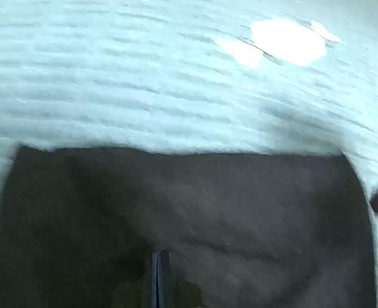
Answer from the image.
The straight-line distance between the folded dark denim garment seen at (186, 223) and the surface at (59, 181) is 0.09 metres.
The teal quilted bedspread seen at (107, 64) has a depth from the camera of 0.24 metres.
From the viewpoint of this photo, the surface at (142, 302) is 0.08 metres away.
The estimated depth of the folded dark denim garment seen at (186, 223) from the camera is 0.19 metres.
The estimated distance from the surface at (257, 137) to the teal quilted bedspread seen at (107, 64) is 0.14 metres.
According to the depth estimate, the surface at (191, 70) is 0.25 metres from the camera.
